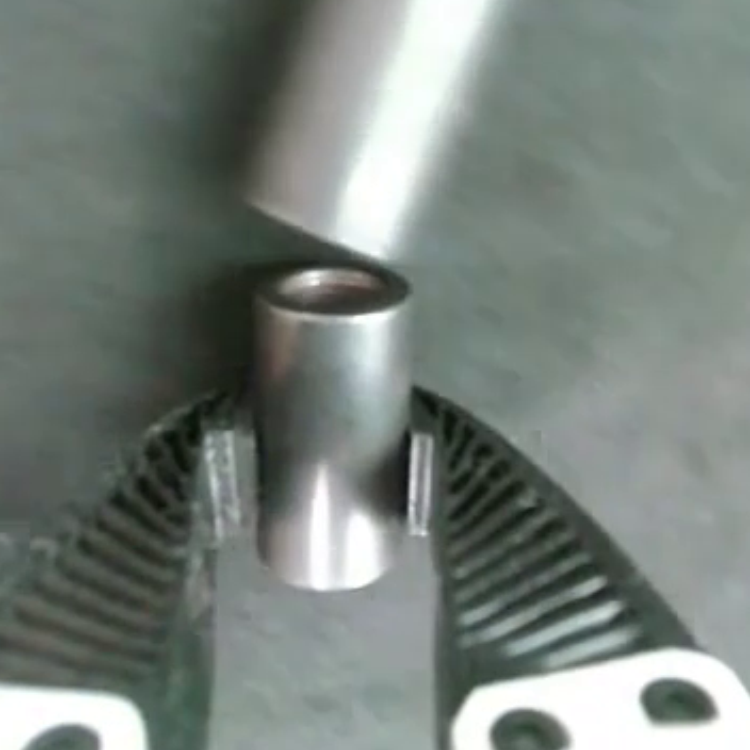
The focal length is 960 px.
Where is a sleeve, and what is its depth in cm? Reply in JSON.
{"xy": [331, 378], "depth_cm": 11.3}
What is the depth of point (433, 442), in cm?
11.9
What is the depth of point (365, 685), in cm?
14.9
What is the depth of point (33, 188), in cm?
12.1
